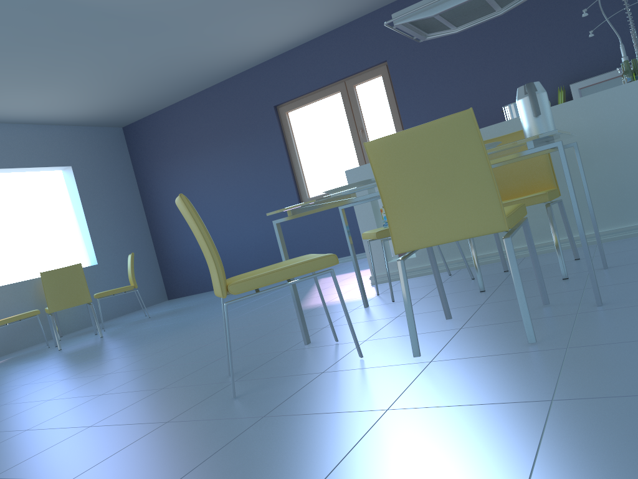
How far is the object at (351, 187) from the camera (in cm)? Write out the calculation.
Edges: (322, 193), (375, 182)
True size ≈ 22.3 cm
Apparent size = √((375 − 322)² + (193 − 182)²) = 54 px
Focal length ≈ 550 px
Depth = focal length × true size / apparent size = 550 × 22.3 / 54 = 227.1 cm
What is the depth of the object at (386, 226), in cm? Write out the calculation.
Edges: (381, 207), (393, 257)
True size ≈ 37.1 cm
Apparent size = √((393 − 381)² + (257 − 207)²) = 51 px
Depth = focal length × true size / apparent size = 550 × 37.1 / 51 = 400.1 cm
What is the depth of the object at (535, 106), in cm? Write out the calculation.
Edges: (526, 83), (541, 133)
True size ≈ 20.7 cm
Apparent size = √((541 − 526)² + (133 − 83)²) = 52 px
Depth = focal length × true size / apparent size = 550 × 20.7 / 52 = 218.9 cm
